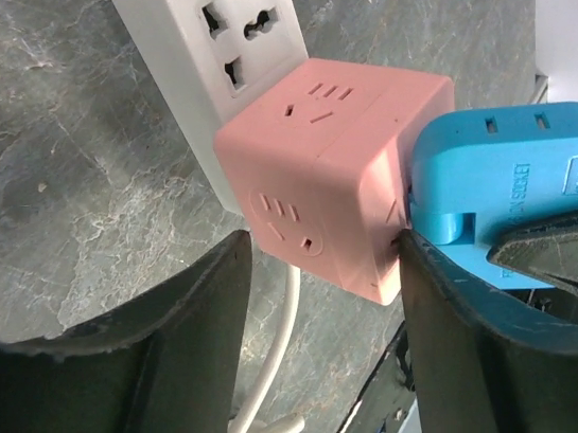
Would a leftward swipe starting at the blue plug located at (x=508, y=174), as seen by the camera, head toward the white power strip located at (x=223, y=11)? yes
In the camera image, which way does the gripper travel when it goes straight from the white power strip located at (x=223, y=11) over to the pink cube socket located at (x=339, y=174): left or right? right
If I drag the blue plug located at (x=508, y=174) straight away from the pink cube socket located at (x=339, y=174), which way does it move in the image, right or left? right
